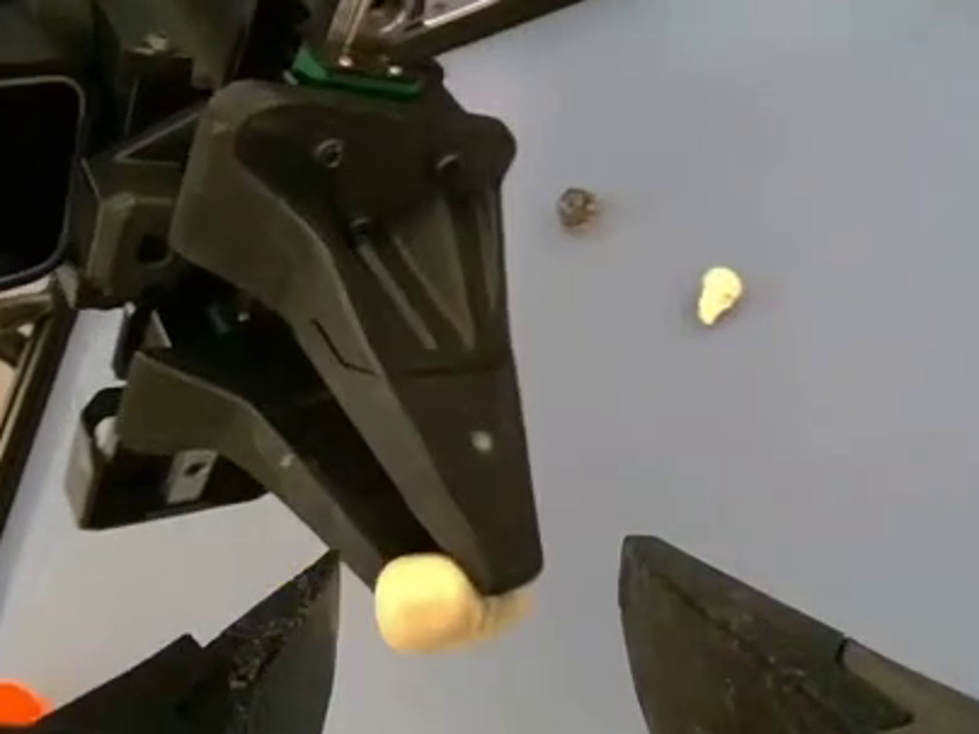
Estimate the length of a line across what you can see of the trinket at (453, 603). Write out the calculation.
True span ≈ 2.5 cm
Endpoints: (374, 603), (527, 603)
Apparent span = 527 − 374 = 153 px
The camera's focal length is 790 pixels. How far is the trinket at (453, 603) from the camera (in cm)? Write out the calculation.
Depth = focal length × true span / apparent span = 790 × 2.5 / 153 = 12.9 cm
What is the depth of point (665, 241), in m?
0.36
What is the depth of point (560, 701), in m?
0.29
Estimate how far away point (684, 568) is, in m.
0.10
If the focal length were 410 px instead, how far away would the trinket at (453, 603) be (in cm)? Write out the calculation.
Depth = focal length × true span / apparent span = 410 × 2.5 / 153 = 6.7 cm
